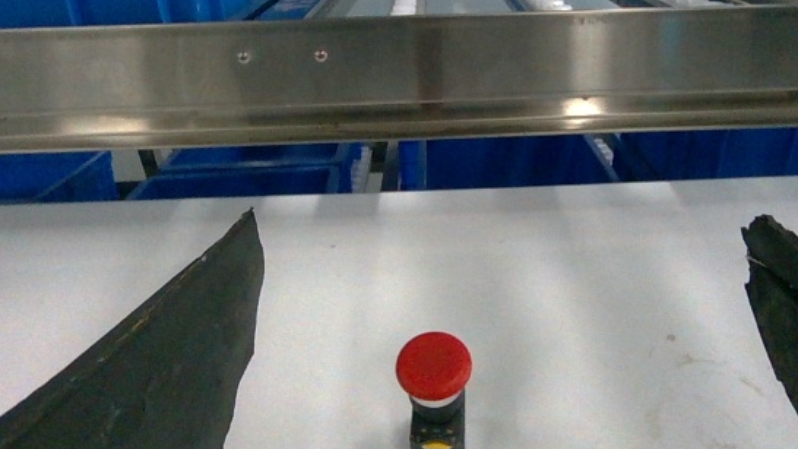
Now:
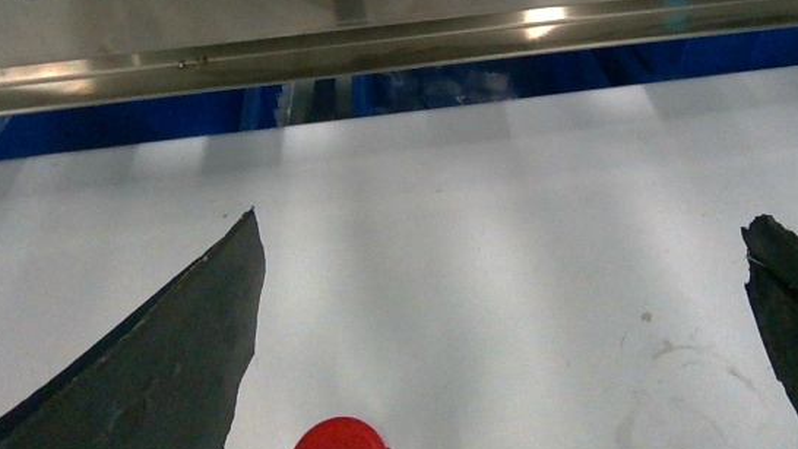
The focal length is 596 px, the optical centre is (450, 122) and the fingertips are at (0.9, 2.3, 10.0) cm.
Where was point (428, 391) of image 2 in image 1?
[491, 374]
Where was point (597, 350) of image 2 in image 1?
[629, 358]
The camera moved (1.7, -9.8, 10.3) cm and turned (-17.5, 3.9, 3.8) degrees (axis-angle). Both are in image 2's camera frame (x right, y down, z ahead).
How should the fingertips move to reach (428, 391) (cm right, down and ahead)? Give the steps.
Match in image 1: (491, 374)
Lens distortion: small
Corrected for the turn = (491, 374) rotated by (17.5, -3.9, -3.8) degrees = (458, 177)
Disparity in y = 177 - 391 = -214 px
Pixels from centre = 177 - 122 = 55 px
Depth = (focal length * move down - pixels from centre * move ahead) / disparity = (596 * (-9.8) - 55 * 10.3) / (-214) = (-5840.8 - 566.5) / (-214) = -6407.3 / (-214) = 29.9 cm
Right of the camera = (x - centre x) * depth / focal length = (428 - 450) * 29.9 / 596 = -1.1 cm
Down from the camera = (y - centre y) * depth / focal length = (391 - 122) * 29.9 / 596 = 13.5 cm
From the fingertips = (right, down, depth) - fingertips = (-1.1, 13.5, 29.9) - (0.9, 2.3, 10.0) = (-2.0, 11.2, 19.9) cm
Between the fingers? no
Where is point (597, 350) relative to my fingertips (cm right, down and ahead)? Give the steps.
Match in image 1: (629, 358)
Lens distortion: small
Corrected for the turn = (629, 358) rotated by (17.5, -3.9, -3.8) degrees = (583, 153)
Disparity in y = 153 - 350 = -197 px
Pixels from centre = 153 - 122 = 31 px
Depth = (focal length * move down - pixels from centre * move ahead) / disparity = (596 * (-9.8) - 31 * 10.3) / (-197) = (-5840.8 - 319.3) / (-197) = -6160.1 / (-197) = 31.3 cm
Right of the camera = (x - centre x) * depth / focal length = (597 - 450) * 31.3 / 596 = 7.7 cm
Down from the camera = (y - centre y) * depth / focal length = (350 - 122) * 31.3 / 596 = 12.0 cm
From the fingertips = (right, down, depth) - fingertips = (7.7, 12.0, 31.3) - (0.9, 2.3, 10.0) = (6.8, 9.7, 21.3) cm
Between the fingers? no
